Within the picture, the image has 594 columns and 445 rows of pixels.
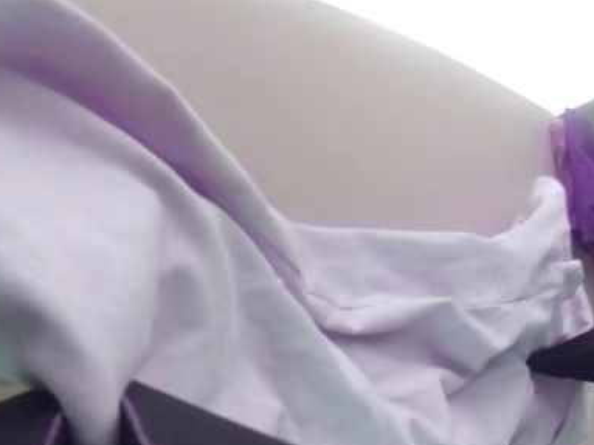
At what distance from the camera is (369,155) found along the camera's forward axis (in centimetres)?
34.7

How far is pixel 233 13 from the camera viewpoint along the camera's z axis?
0.305 metres

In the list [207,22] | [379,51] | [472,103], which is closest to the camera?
[207,22]

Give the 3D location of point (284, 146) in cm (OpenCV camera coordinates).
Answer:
(-0.6, -4.2, 29.7)

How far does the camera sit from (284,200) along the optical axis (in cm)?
28.5

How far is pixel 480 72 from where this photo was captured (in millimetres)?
529

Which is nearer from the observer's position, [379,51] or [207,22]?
[207,22]

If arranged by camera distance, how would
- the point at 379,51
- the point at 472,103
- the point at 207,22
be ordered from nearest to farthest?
1. the point at 207,22
2. the point at 379,51
3. the point at 472,103

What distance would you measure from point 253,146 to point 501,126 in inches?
13.61

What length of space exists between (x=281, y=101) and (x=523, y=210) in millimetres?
313

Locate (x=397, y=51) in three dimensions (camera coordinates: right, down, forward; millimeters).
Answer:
(90, -134, 418)

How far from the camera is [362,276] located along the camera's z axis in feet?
0.969

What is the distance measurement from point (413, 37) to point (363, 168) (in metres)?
0.179

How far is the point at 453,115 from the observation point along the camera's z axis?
451 mm

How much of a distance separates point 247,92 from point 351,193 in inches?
3.38

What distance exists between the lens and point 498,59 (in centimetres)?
58.8

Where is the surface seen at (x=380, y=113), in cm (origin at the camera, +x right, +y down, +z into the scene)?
(6.2, -7.4, 37.1)

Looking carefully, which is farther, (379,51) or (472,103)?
(472,103)

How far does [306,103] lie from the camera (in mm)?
320

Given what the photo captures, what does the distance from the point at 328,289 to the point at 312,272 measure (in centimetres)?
1.3

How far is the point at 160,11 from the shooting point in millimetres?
269

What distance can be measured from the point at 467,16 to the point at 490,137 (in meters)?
0.169
